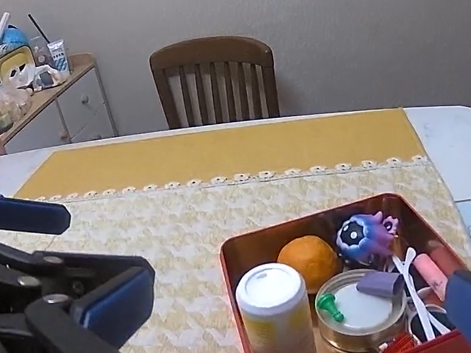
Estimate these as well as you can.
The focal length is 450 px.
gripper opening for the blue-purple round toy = 51 mm
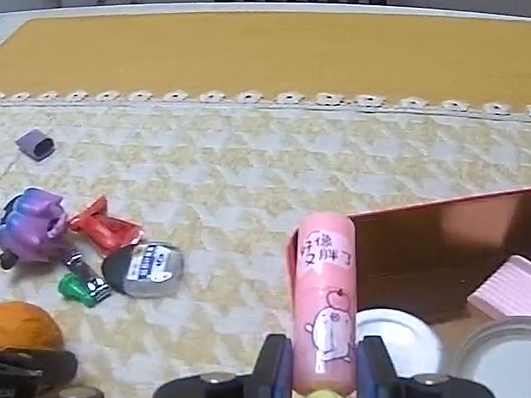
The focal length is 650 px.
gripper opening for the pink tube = 14 mm
